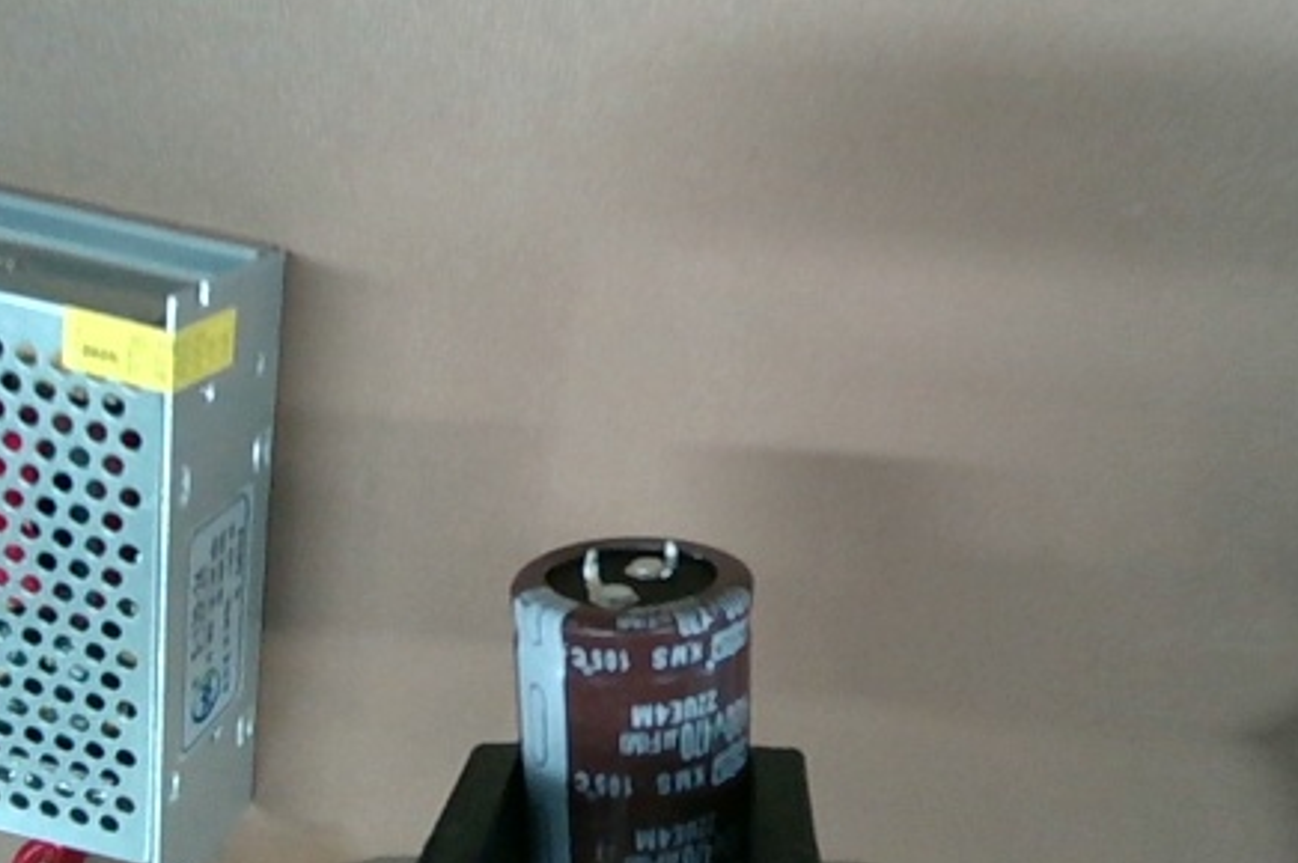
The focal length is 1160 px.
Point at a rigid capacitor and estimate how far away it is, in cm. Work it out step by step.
Pixel: (632, 677)
Edge pixels: (522, 749), (748, 749)
Size in pixels = 748 − 522 = 226 px
Actual size ≈ 2.8 cm
Distance from the camera = focal length × actual size ÷ size in pixels = 1160 × 2.8 ÷ 226 = 14.4 cm
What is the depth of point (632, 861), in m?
0.139
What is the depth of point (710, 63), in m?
0.195
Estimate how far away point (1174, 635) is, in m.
0.217
